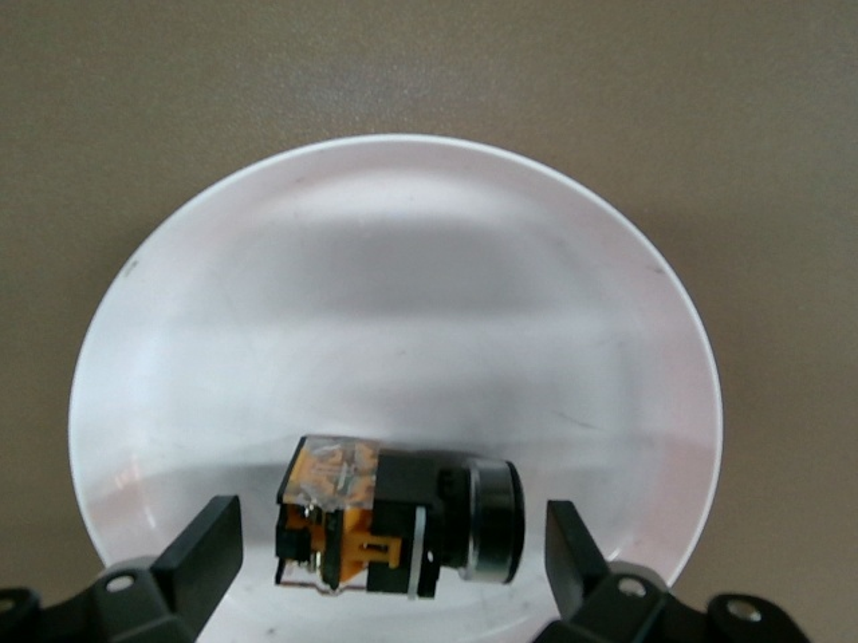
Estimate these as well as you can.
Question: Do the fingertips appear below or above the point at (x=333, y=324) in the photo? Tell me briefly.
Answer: In the photo, the fingertips are below the point at (x=333, y=324).

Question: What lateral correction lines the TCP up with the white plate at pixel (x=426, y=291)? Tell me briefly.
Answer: Approximately 9 millimeters right.

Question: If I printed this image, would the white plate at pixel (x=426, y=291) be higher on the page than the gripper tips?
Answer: Yes.

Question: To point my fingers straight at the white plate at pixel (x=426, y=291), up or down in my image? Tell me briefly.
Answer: In the picture, up.

